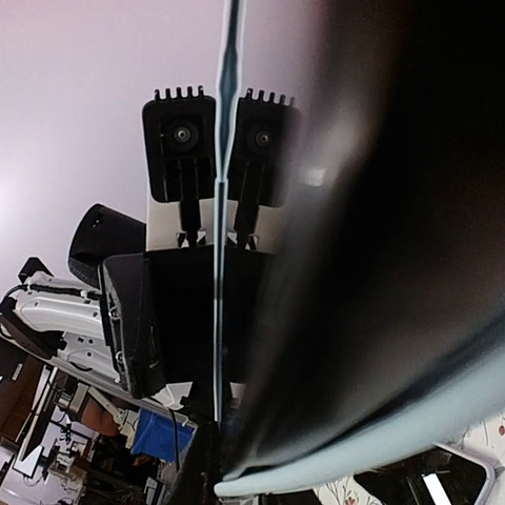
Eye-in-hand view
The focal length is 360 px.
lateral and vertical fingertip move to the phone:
right 165 mm / down 167 mm
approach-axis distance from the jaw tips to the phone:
55 mm
